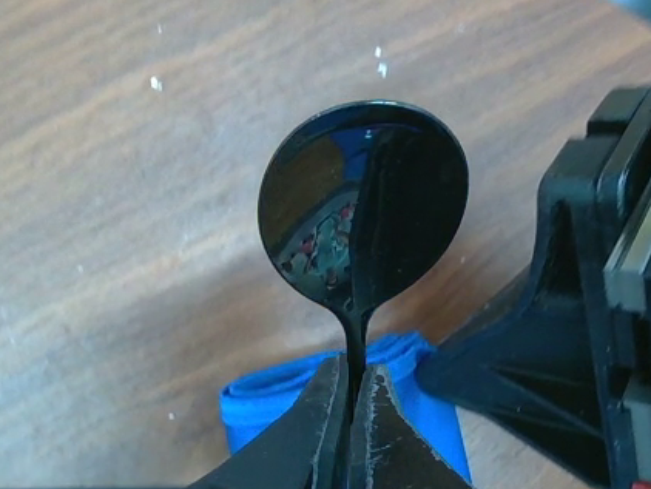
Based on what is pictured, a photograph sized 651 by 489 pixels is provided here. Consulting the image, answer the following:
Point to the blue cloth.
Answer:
[272, 403]

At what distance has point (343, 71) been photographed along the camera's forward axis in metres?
0.23

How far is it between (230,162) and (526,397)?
12.9 centimetres

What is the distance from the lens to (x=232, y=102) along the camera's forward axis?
0.734ft

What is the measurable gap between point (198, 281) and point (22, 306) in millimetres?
56

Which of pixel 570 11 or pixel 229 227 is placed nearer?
pixel 229 227

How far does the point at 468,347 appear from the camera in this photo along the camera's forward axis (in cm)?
18.0

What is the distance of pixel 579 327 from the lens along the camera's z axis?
143 mm

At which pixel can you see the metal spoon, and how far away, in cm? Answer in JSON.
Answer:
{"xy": [364, 202], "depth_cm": 11.5}

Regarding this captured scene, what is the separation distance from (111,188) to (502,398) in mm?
148

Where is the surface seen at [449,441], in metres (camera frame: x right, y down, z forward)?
(0.046, 0.073, 0.216)

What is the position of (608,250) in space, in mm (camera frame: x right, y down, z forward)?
(56, 1, 113)

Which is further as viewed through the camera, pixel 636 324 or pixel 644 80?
pixel 644 80

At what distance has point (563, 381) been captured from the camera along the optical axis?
160 mm

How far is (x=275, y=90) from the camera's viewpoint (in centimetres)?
22.7

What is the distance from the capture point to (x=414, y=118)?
0.11 meters

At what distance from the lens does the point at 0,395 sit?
0.20 meters

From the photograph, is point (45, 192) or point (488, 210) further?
point (488, 210)

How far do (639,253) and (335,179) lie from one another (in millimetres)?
57
